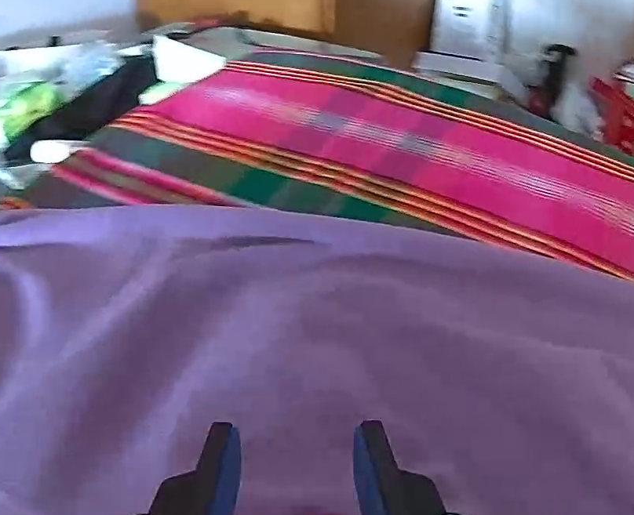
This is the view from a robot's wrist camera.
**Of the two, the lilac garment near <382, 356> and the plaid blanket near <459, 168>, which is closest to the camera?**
the lilac garment

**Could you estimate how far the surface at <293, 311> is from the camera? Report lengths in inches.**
9.4 inches

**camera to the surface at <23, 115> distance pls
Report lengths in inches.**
26.9 inches

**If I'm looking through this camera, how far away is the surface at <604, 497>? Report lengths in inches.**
6.5 inches

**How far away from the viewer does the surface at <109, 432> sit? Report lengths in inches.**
7.6 inches

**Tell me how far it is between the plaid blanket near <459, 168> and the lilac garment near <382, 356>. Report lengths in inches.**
7.4 inches

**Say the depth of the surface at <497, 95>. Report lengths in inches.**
43.7 inches

